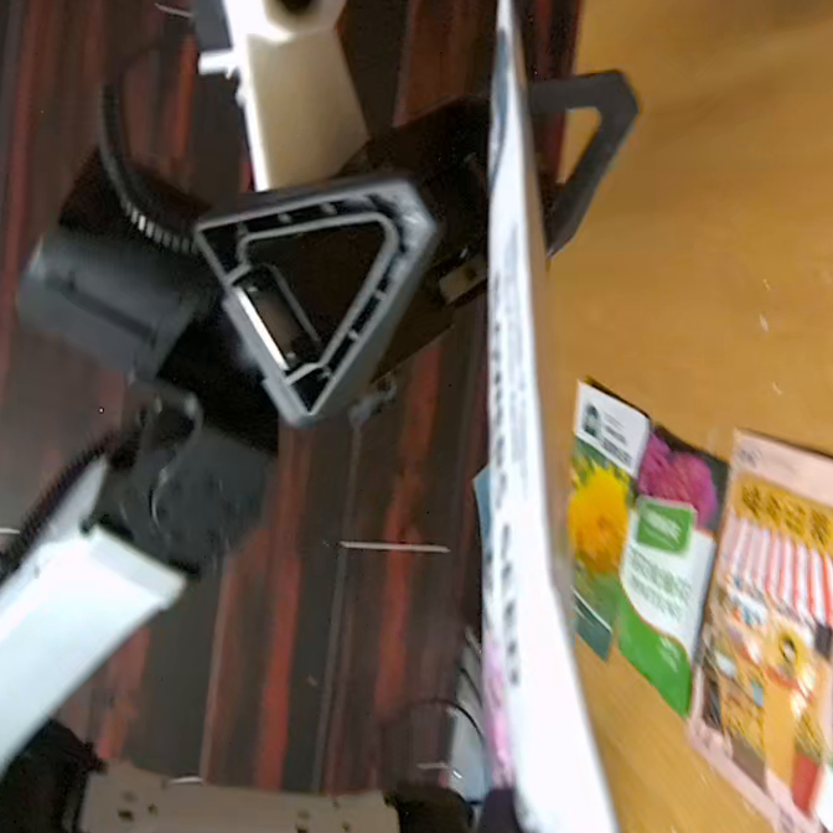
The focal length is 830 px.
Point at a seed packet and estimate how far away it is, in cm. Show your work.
Pixel: (781, 580)
Edges: (752, 802), (796, 448)
Size in pixels = √((796 − 752)² + (802 − 448)²) = 357 px
Physical size ≈ 17.4 cm
Depth = focal length × physical size / size in pixels = 830 × 17.4 / 357 = 40.5 cm
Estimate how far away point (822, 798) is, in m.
0.386
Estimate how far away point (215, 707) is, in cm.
83.6
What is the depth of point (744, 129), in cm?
50.9
